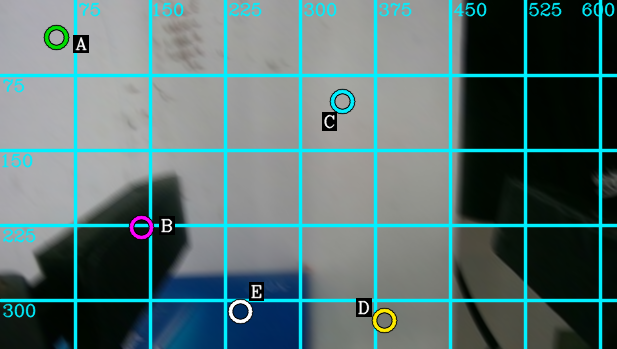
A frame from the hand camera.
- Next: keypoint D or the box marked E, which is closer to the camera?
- Out of keypoint D and the box marked E, closest to the camera is the box marked E.
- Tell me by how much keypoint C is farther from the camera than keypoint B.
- Seen from the camera, keypoint C lies further off than keypoint B by about 20.4 cm.
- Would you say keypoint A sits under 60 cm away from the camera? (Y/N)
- Y
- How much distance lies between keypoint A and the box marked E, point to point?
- Going straight from keypoint A to the box marked E covers 27.8 cm.
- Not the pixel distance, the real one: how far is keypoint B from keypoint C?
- distance from keypoint B to keypoint C is roughly 22.8 cm
